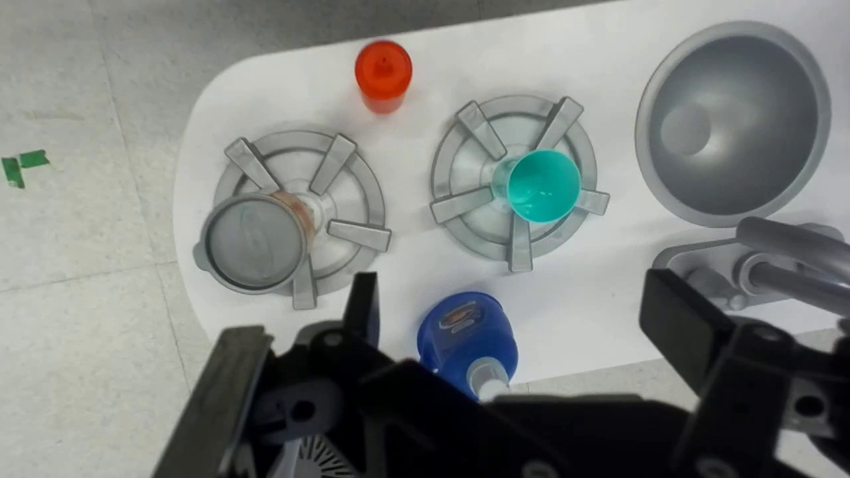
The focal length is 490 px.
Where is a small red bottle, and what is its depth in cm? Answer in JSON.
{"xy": [384, 72], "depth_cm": 31.9}
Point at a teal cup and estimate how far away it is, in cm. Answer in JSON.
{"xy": [544, 186], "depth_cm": 32.0}
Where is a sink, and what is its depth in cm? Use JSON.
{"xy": [733, 127], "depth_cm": 41.1}
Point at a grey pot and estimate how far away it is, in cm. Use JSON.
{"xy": [253, 242], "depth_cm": 31.1}
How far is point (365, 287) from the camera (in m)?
0.142
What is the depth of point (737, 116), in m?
0.411
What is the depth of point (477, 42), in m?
0.377
